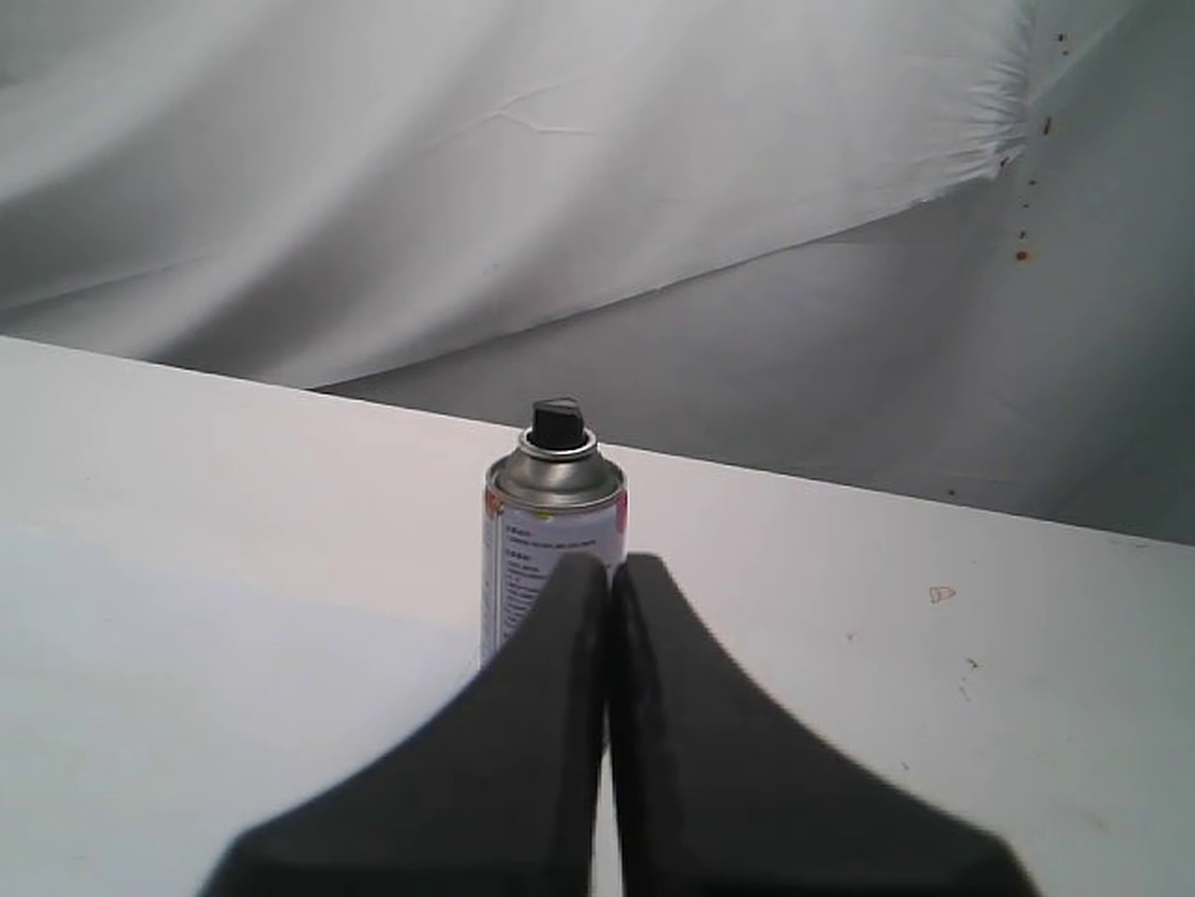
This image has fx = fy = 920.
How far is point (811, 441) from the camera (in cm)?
102.0
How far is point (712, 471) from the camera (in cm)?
71.2
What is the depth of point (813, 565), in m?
0.590
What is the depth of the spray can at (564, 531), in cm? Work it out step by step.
Physical size ~ 5.6 cm
Edge pixels: (482, 530), (624, 533)
Size in the image = sqrt((624 - 482)**2 + (533 - 530)**2) = 142 px
Distance from the camera = focal length * physical size / size in the image = 920 * 5.6 / 142 = 36.3 cm
